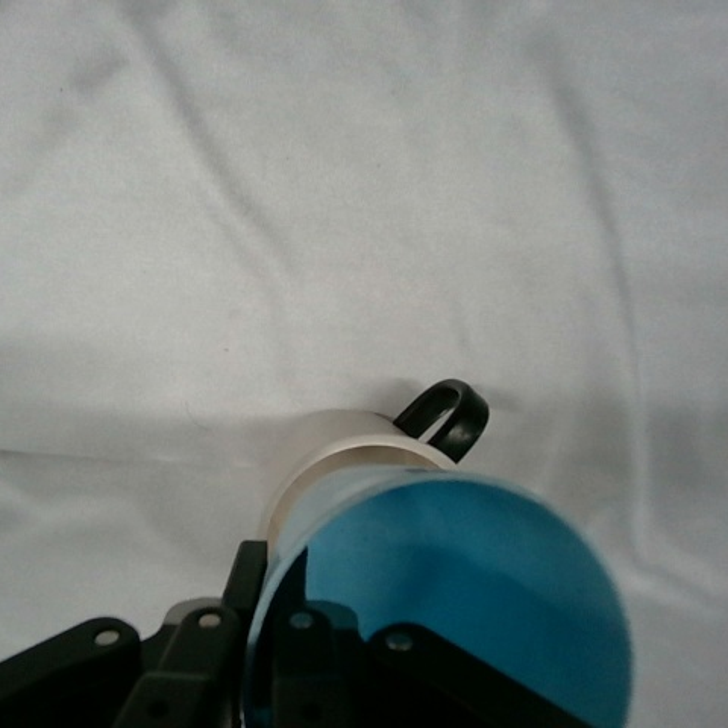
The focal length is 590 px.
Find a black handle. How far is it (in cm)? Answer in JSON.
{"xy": [449, 395], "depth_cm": 30.5}
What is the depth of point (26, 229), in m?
0.296
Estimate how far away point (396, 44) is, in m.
0.298
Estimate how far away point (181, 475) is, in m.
0.314
